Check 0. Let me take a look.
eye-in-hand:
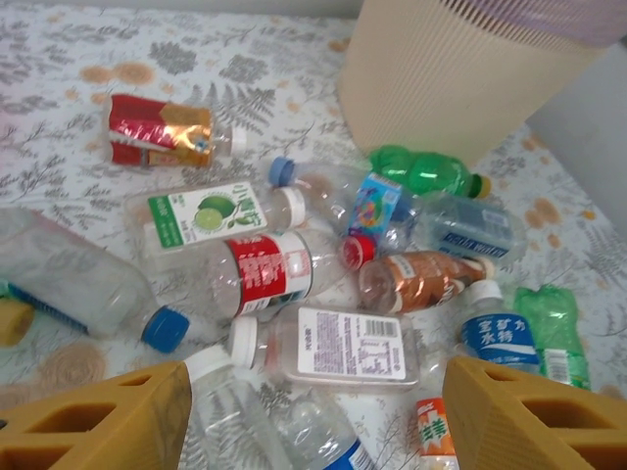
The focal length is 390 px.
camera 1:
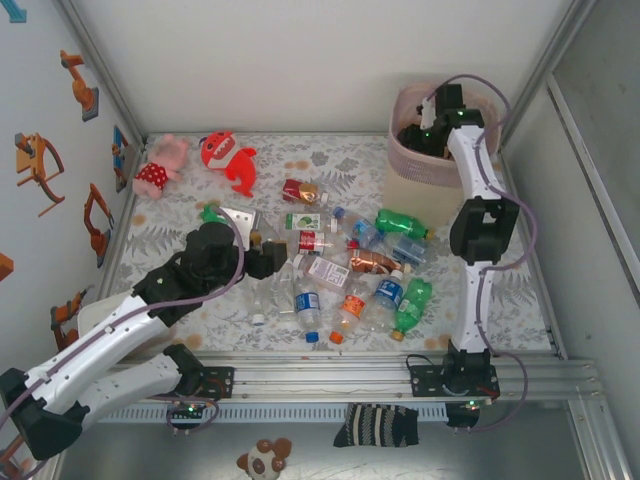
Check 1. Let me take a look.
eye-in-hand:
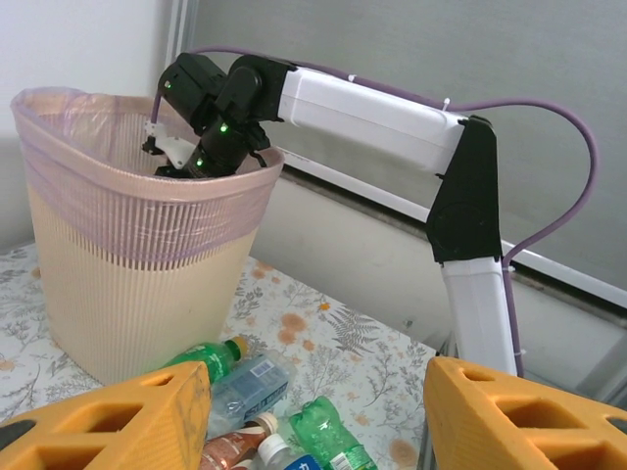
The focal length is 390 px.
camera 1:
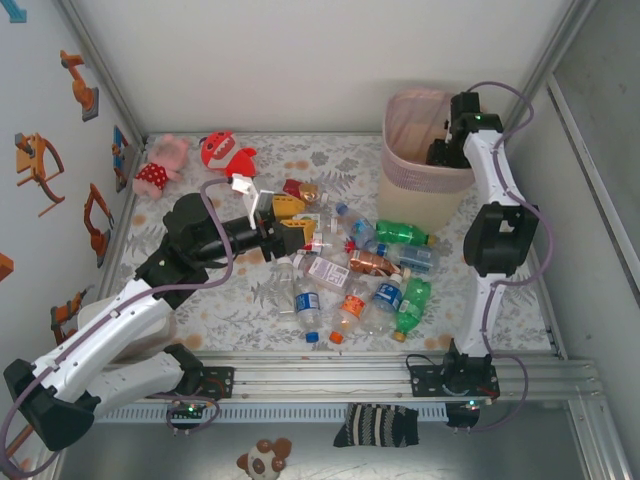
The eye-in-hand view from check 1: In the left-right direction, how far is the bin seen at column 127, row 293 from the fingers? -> Just about 19.7 cm to the left.
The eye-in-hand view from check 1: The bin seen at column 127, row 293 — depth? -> The bin seen at column 127, row 293 sits about 40.6 cm away.
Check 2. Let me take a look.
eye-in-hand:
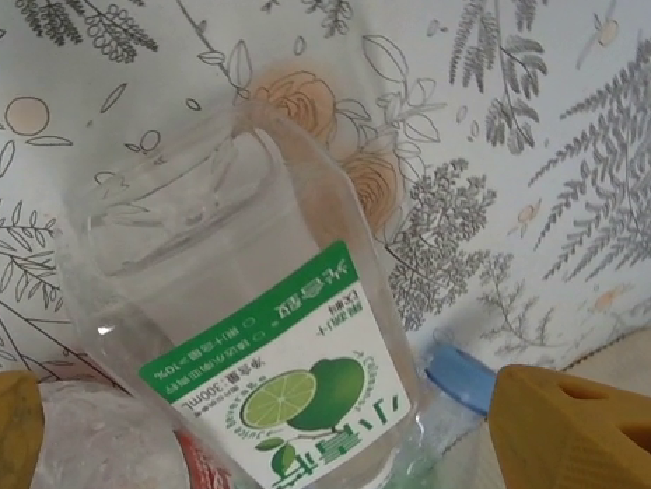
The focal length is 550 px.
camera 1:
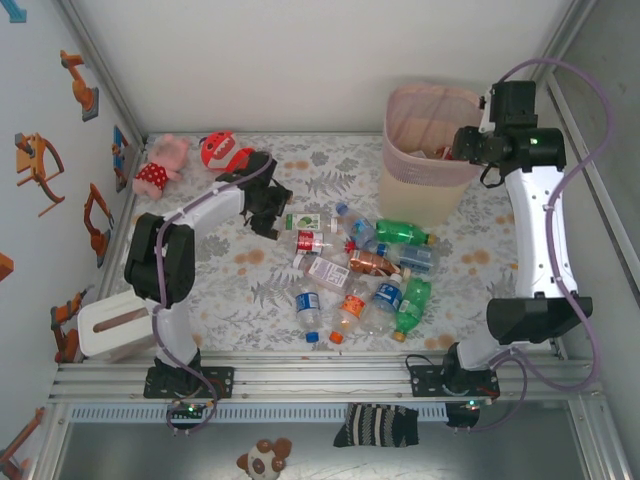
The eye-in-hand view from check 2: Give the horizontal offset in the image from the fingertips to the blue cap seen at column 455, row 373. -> My estimate is 8.1 cm to the right.
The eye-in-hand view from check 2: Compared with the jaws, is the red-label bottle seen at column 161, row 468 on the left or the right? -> I'm going with left.
